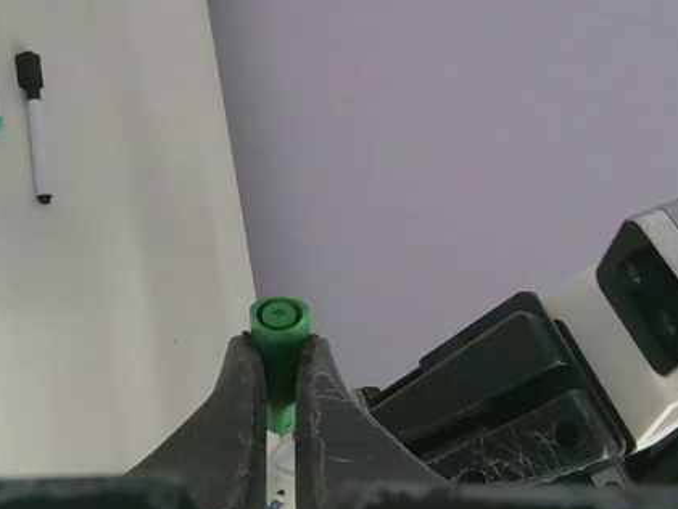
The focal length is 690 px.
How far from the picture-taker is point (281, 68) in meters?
0.793

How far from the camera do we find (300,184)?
0.775 m

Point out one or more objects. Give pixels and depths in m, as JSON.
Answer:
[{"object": "green cap", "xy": [281, 321], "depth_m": 0.138}]

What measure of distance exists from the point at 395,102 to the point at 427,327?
0.242m

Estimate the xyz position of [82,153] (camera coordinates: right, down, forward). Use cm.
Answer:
(-19.0, -7.4, 50.1)

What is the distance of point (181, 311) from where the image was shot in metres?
0.580

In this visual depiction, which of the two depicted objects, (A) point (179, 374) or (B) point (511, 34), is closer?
(A) point (179, 374)

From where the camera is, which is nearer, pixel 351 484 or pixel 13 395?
pixel 351 484

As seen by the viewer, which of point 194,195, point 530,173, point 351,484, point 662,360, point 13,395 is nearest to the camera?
point 351,484

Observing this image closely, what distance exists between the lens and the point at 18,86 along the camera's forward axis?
450mm

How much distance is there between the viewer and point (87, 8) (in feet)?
1.802

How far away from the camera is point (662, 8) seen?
67.6cm

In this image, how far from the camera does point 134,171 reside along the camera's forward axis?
1.838 ft

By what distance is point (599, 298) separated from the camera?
9.09 inches

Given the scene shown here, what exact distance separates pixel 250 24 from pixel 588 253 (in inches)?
17.86

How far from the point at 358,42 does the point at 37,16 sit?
1.222 ft

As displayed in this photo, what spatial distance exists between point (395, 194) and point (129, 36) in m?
0.309

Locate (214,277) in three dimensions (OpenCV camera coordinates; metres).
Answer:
(-0.119, 0.022, 0.651)
